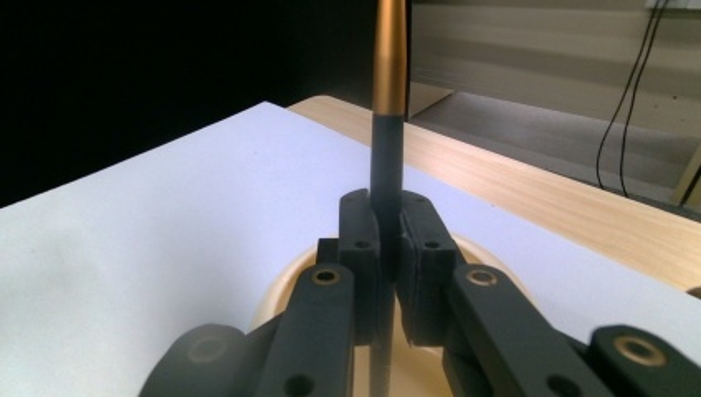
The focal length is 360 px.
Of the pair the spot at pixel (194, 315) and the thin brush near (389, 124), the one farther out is the spot at pixel (194, 315).
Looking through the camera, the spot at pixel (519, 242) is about 26cm away.
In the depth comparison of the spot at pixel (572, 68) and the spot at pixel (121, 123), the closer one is the spot at pixel (121, 123).
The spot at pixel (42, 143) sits 58cm from the camera.
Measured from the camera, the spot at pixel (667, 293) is 21cm away.
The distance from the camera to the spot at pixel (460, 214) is 30cm.
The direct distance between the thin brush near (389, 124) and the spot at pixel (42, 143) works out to 72cm.
